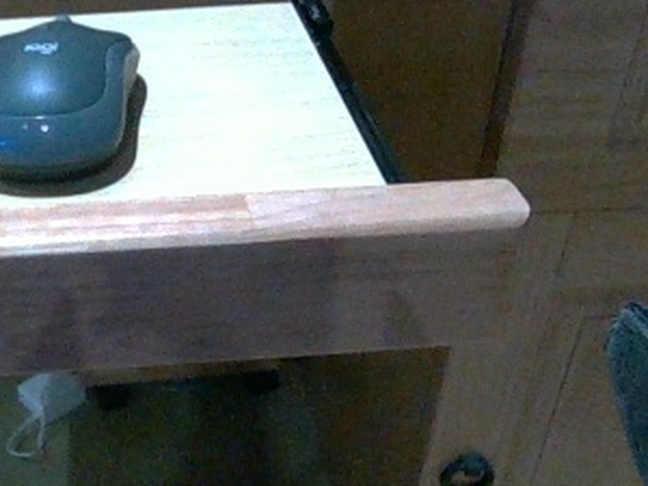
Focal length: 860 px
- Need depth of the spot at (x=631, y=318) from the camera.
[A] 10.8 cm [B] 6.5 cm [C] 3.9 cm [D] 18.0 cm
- [A] 10.8 cm
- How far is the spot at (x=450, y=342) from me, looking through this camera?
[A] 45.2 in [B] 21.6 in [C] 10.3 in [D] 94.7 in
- [C] 10.3 in
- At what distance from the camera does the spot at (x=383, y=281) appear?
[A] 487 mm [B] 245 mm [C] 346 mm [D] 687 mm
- [B] 245 mm
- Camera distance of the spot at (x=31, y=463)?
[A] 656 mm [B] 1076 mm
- [B] 1076 mm
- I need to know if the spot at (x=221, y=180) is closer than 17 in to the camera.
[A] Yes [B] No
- [A] Yes
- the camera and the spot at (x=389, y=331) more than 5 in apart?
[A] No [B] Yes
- [B] Yes
